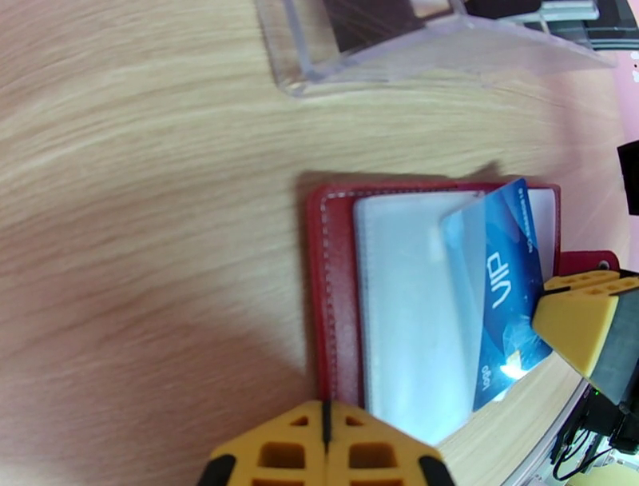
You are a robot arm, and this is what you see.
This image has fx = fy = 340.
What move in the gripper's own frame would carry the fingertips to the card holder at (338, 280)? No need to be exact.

Right 0 cm, up 4 cm, forward 1 cm.

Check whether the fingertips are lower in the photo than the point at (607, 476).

No.

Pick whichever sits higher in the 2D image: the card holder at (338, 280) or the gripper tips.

The card holder at (338, 280).

